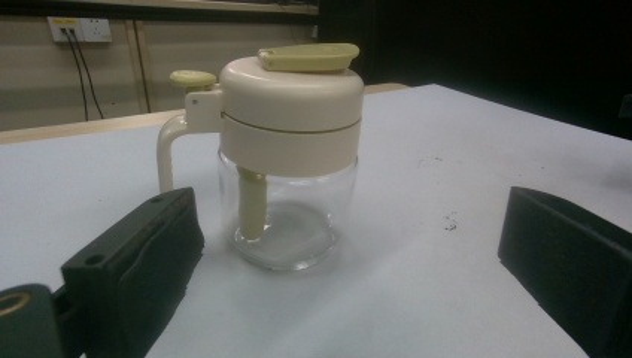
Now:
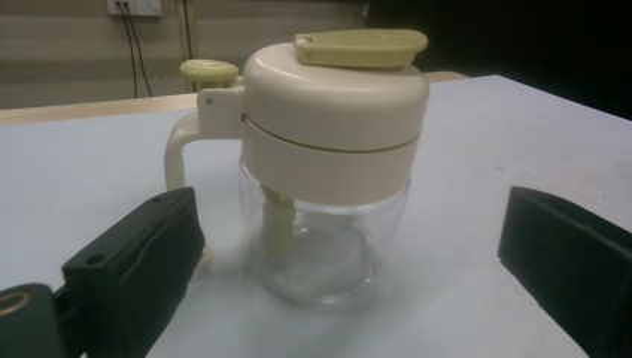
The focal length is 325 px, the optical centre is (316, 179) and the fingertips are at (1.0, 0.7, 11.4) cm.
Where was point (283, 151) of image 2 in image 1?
[257, 136]
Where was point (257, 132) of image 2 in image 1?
[234, 124]
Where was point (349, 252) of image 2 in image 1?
[314, 222]
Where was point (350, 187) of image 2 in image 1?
[310, 161]
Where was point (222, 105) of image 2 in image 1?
[205, 104]
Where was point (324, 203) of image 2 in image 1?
[290, 176]
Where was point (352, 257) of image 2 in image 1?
[317, 226]
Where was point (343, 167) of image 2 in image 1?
[303, 146]
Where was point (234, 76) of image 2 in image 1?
[213, 82]
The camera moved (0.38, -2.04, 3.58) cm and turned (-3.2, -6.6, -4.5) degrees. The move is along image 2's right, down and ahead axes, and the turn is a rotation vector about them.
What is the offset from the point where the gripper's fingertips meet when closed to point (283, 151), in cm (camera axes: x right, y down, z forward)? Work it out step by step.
In image 1: (257, 136)
Lens distortion: small
Without the rotation = (257, 136) rotated by (3.2, 6.6, 4.5) degrees = (299, 115)
Parallax in y = 115 − 151 = -36 px
Pixels from centre = 115 − 179 = -64 px
Depth = (focal length × move down − pixels from centre × move ahead) ÷ parallax = (325 × (-2.04) − (-64) × 3.58) ÷ (-36) = (-663 − (-229.12)) ÷ (-36) = -433.88 ÷ (-36) = 12.1 cm
Right of the camera = (x − centre x) × depth ÷ focal length = (283 − 316) × 12.1 ÷ 325 = -1.2 cm
Down from the camera = (y − centre y) × depth ÷ focal length = (151 − 179) × 12.1 ÷ 325 = -1.0 cm
Offset = (right, down, depth) − fingertips = (-1.2, -1.0, 12.1) − (1.0, 0.7, 11.4) = (-2.2, -1.7, 0.7) cm
Between the fingers? maybe
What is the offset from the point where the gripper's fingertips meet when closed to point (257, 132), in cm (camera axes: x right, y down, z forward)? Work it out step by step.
In image 1: (234, 124)
Lens distortion: small
Without the rotation = (234, 124) rotated by (3.2, 6.6, 4.5) degrees = (277, 102)
Parallax in y = 102 − 132 = -30 px
Pixels from centre = 102 − 179 = -77 px
Depth = (focal length × move down − pixels from centre × move ahead) ÷ parallax = (325 × (-2.04) − (-77) × 3.58) ÷ (-30) = (-663 − (-275.66)) ÷ (-30) = -387.34 ÷ (-30) = 12.9 cm
Right of the camera = (x − centre x) × depth ÷ focal length = (257 − 316) × 12.9 ÷ 325 = -2.3 cm
Down from the camera = (y − centre y) × depth ÷ focal length = (132 − 179) × 12.9 ÷ 325 = -1.9 cm
Offset = (right, down, depth) − fingertips = (-2.3, -1.9, 12.9) − (1.0, 0.7, 11.4) = (-3.3, -2.6, 1.5) cm
Between the fingers? no
